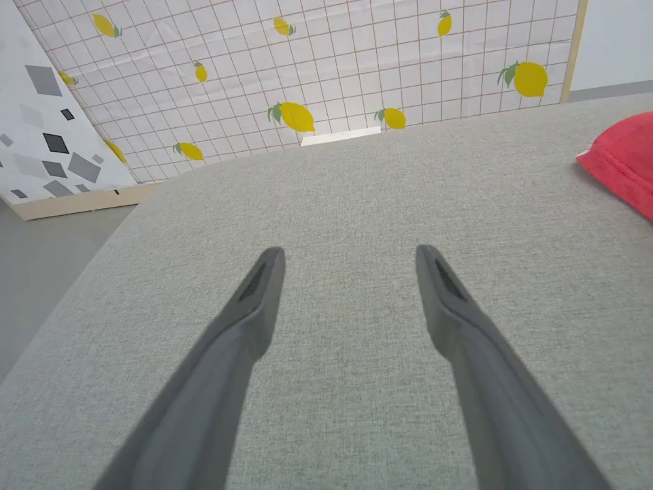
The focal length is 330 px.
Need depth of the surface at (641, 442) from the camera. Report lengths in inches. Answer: ~5.2 in
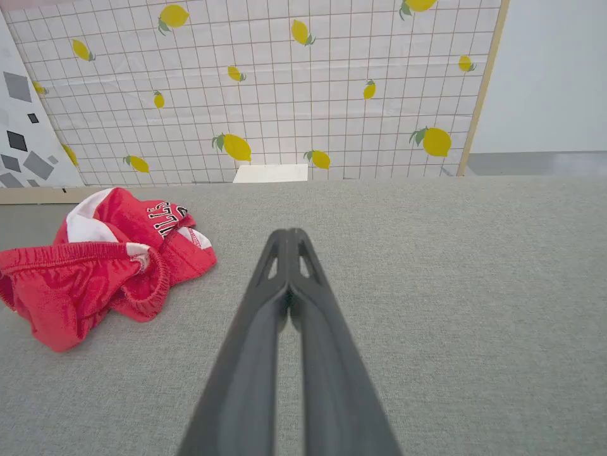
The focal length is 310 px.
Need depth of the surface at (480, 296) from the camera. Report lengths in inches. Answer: ~10.7 in
